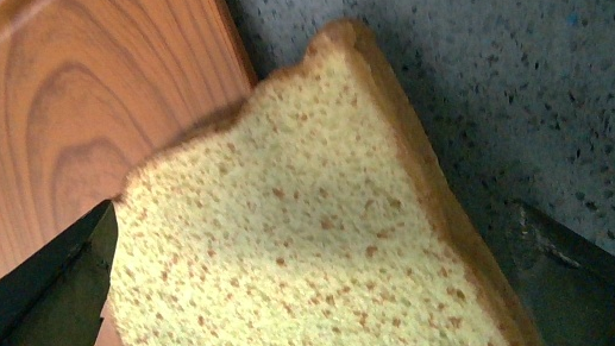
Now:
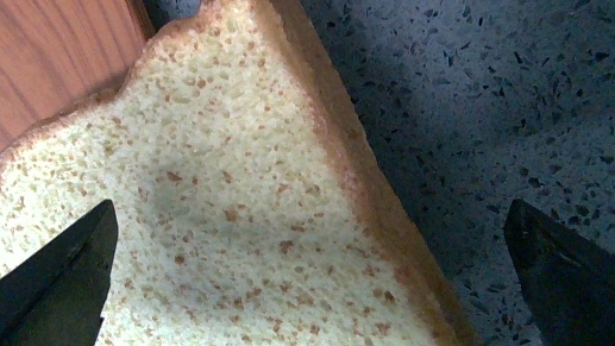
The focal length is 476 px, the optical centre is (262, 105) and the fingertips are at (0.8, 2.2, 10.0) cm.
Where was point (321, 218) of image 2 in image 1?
[401, 227]
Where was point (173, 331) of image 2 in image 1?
[271, 323]
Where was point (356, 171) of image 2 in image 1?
[431, 190]
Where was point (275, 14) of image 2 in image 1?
[365, 64]
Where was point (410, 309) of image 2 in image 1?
[479, 305]
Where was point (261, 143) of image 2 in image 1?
[352, 165]
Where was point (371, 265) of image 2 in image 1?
[445, 267]
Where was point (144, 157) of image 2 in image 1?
[253, 176]
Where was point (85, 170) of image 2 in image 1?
[201, 186]
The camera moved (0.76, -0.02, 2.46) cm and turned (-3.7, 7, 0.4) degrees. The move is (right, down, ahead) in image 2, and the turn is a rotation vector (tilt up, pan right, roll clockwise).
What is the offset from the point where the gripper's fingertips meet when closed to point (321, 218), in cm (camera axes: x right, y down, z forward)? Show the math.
In image 1: (401, 227)
Lens distortion: small
Without the rotation = (401, 227) rotated by (3.7, -7, -0.4) degrees = (339, 191)
Shift in y = 191 - 218 = -27 px
Pixels from centre = 191 - 105 = 86 px
Depth = (focal length * move down - pixels from centre * move ahead) / shift = (476 * (-0.02) - 86 * 2.46) / (-27) = (-9.52 - 211.56) / (-27) = -221.08 / (-27) = 8.2 cm
Right of the camera = (x - centre x) * depth / focal length = (321 - 262) * 8.2 / 476 = 1.0 cm
Down from the camera = (y - centre y) * depth / focal length = (218 - 105) * 8.2 / 476 = 1.9 cm
Offset = (right, down, depth) - fingertips = (1.0, 1.9, 8.2) - (0.8, 2.2, 10.0) = (0.2, -0.3, -1.8) cm
If I closed now, would that point be between the fingertips? maybe
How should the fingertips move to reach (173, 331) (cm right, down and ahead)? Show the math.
In image 1: (271, 323)
Lens distortion: small
Without the rotation = (271, 323) rotated by (3.7, -7, -0.4) degrees = (215, 288)
Shift in y = 288 - 331 = -43 px
Pixels from centre = 288 - 105 = 183 px
Depth = (focal length * move down - pixels from centre * move ahead) / shift = (476 * (-0.02) - 183 * 2.46) / (-43) = (-9.52 - 450.18) / (-43) = -459.7 / (-43) = 10.7 cm
Right of the camera = (x - centre x) * depth / focal length = (173 - 262) * 10.7 / 476 = -2.0 cm
Down from the camera = (y - centre y) * depth / focal length = (331 - 105) * 10.7 / 476 = 5.1 cm
Offset = (right, down, depth) - fingertips = (-2.0, 5.1, 10.7) - (0.8, 2.2, 10.0) = (-2.8, 2.9, 0.7) cm
If I closed now, would that point be between the fingertips? no
